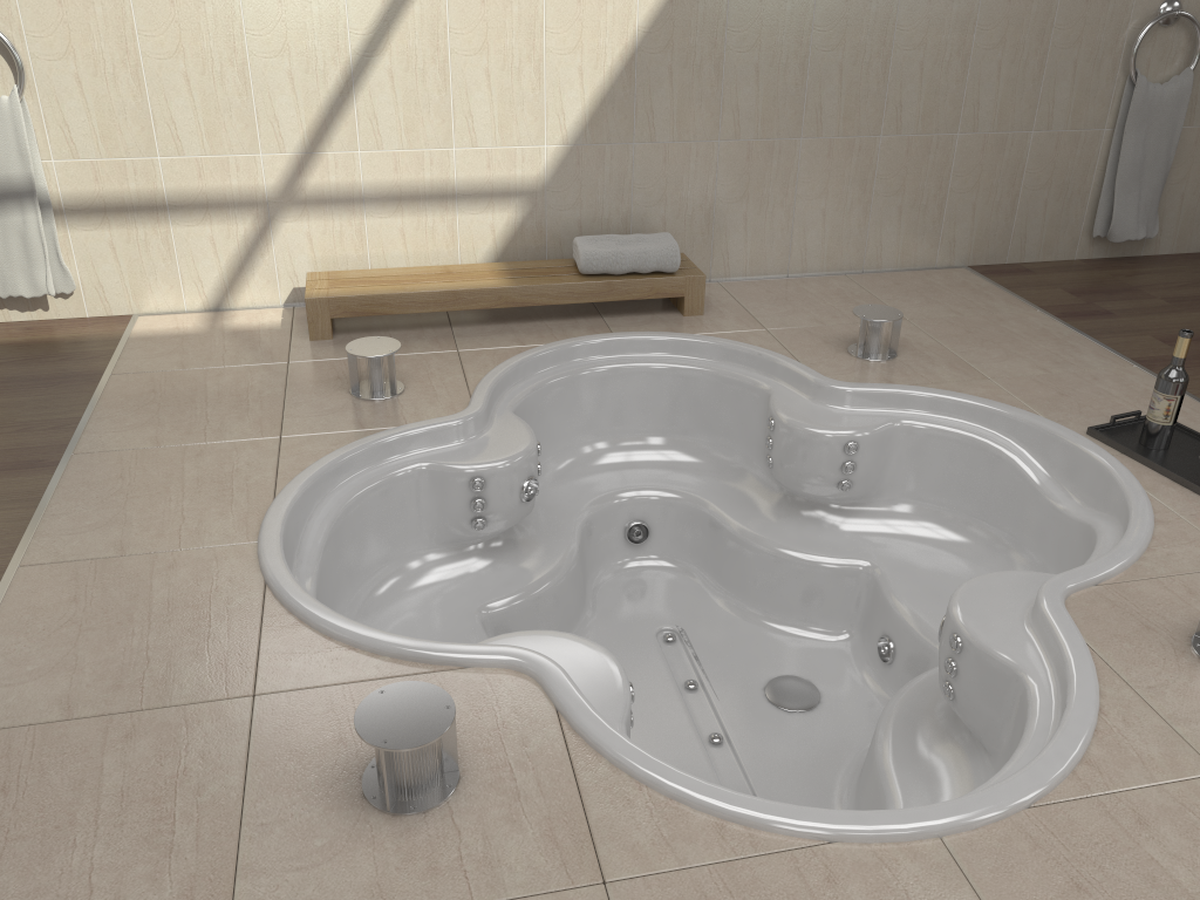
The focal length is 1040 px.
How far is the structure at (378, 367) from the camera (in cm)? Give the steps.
Endpoints: (376, 335), (376, 400)
True span ≈ 17.8 cm
Apparent span = 400 − 335 = 65 px
Depth = focal length × true span / apparent span = 1040 × 17.8 / 65 = 284.8 cm
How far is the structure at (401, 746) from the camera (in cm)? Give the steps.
Endpoints: (406, 681), (406, 813)
True span ≈ 20.1 cm
Apparent span = 813 − 681 = 132 px
Depth = focal length × true span / apparent span = 1040 × 20.1 / 132 = 158.4 cm
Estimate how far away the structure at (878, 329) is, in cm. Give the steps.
Endpoints: (875, 304), (875, 361)
True span ≈ 17.4 cm
Apparent span = 361 − 304 = 57 px
Depth = focal length × true span / apparent span = 1040 × 17.4 / 57 = 317.5 cm
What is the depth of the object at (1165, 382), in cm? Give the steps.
Endpoints: (1189, 329), (1151, 449)
True span ≈ 31.3 cm
Apparent span = √((1189 − 1151)² + (449 − 329)²) = 126 px
Depth = focal length × true span / apparent span = 1040 × 31.3 / 126 = 258.3 cm
